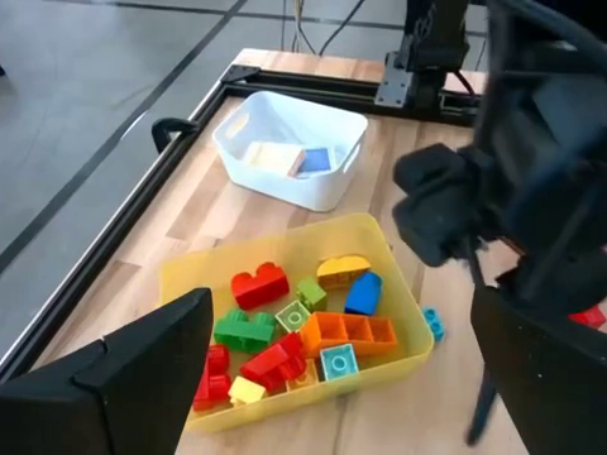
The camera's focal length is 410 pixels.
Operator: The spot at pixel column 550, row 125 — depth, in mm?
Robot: 192 millimetres
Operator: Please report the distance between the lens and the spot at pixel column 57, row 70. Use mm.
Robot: 2744 millimetres
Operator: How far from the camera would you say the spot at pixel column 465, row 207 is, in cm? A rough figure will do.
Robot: 28 centimetres
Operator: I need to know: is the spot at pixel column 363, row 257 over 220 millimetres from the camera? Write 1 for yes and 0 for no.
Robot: 1
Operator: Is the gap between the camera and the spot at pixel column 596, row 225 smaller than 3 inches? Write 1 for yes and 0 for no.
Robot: 0
